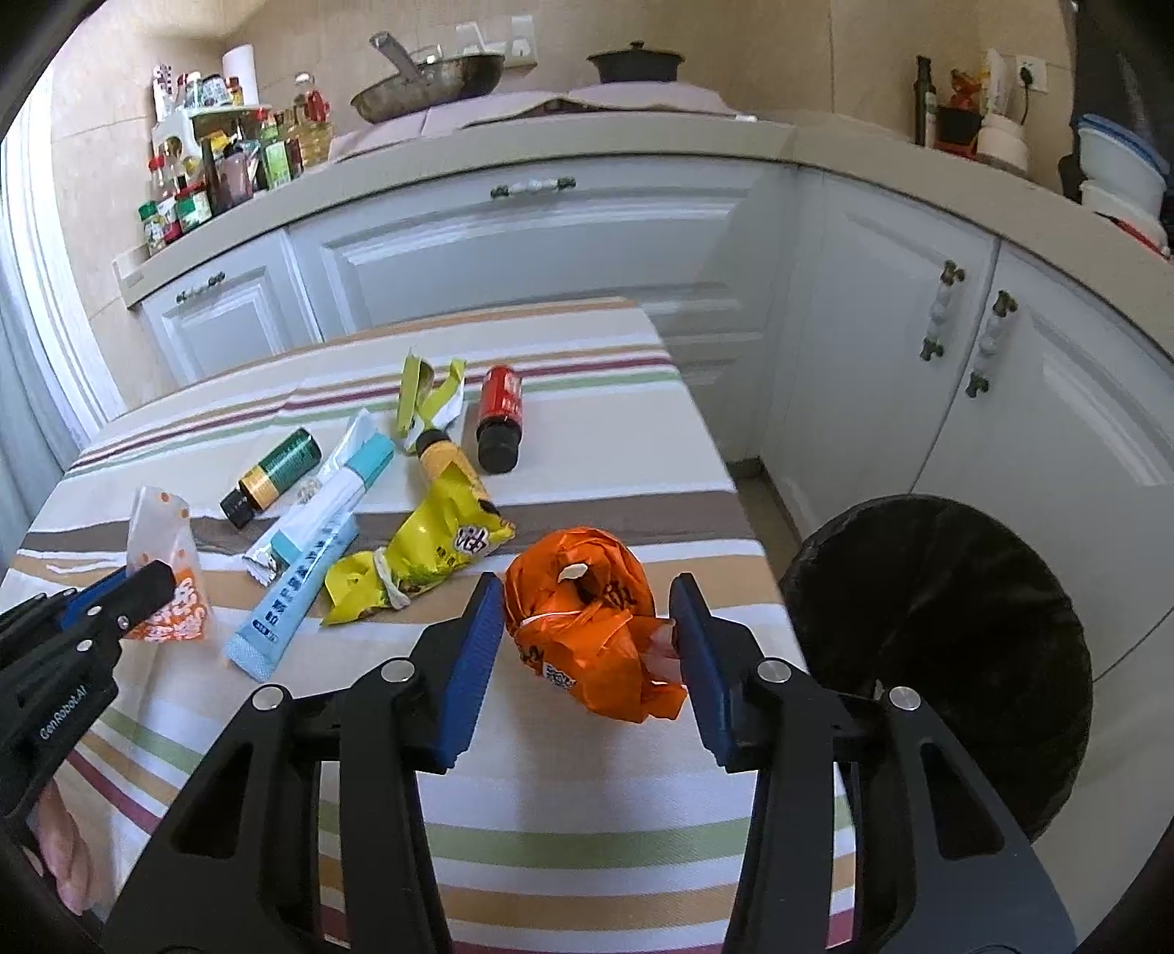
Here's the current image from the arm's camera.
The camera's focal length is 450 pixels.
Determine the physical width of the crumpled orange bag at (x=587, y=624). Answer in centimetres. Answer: The real width of the crumpled orange bag at (x=587, y=624) is roughly 3.6 cm.
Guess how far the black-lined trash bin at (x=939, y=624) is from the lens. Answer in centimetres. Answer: The black-lined trash bin at (x=939, y=624) has a depth from the camera of 28.2 cm.
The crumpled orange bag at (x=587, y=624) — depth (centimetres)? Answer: The z-distance from the camera to the crumpled orange bag at (x=587, y=624) is 10.1 cm.
